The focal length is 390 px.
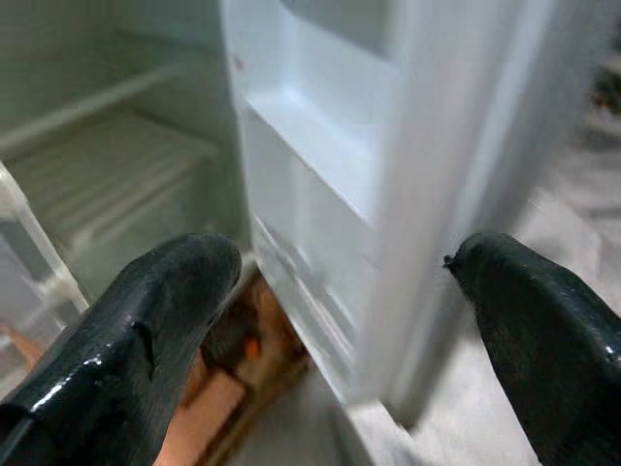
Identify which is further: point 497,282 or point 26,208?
point 26,208

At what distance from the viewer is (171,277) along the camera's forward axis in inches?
2.88

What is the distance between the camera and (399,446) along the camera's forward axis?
0.778 metres

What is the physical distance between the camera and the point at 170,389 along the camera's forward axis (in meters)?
0.074

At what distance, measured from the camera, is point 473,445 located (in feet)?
2.520

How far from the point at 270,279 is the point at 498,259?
0.607 m

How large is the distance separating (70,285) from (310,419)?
1.960 feet

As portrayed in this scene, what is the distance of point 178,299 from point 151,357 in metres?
0.012

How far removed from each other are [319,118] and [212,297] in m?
0.396

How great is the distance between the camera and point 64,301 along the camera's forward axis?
408 mm

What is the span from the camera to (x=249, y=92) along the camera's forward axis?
49.7 centimetres

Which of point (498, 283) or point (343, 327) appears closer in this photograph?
point (498, 283)

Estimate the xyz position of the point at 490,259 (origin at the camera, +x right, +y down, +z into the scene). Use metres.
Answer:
(0.041, 0.007, 0.089)

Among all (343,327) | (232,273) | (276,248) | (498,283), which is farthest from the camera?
(276,248)

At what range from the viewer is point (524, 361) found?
7.7 cm

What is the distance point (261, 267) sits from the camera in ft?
2.336

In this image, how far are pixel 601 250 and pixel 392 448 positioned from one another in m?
0.896

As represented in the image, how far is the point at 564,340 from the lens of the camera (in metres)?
0.065

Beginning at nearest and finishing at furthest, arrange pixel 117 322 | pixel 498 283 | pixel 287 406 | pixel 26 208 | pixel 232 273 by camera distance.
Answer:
pixel 117 322 → pixel 498 283 → pixel 232 273 → pixel 26 208 → pixel 287 406

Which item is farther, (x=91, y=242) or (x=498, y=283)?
(x=91, y=242)

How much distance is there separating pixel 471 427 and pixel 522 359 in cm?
85.2

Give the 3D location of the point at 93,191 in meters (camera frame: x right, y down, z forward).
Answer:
(-0.313, -0.055, 0.577)

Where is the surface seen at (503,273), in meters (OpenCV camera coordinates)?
(0.041, 0.009, 0.083)
